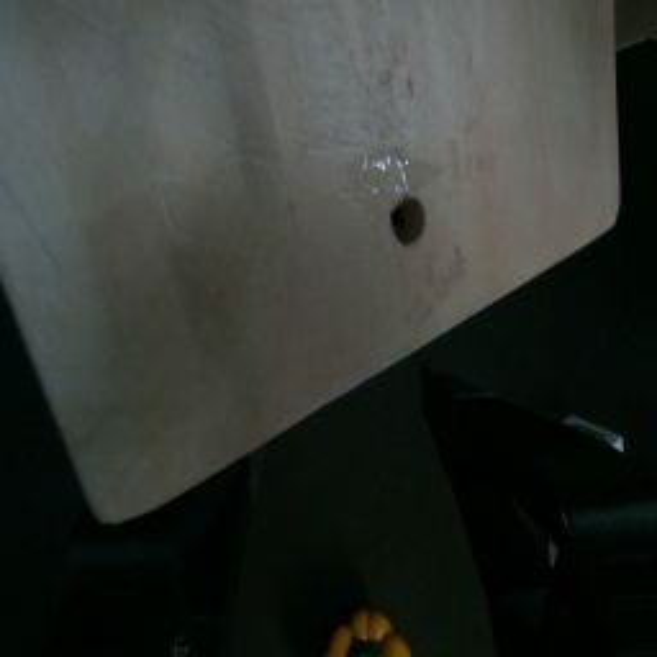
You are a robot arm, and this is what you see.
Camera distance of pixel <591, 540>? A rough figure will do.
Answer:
72 millimeters
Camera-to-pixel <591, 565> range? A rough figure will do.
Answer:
72 millimeters
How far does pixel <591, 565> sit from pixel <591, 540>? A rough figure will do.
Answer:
3 millimeters
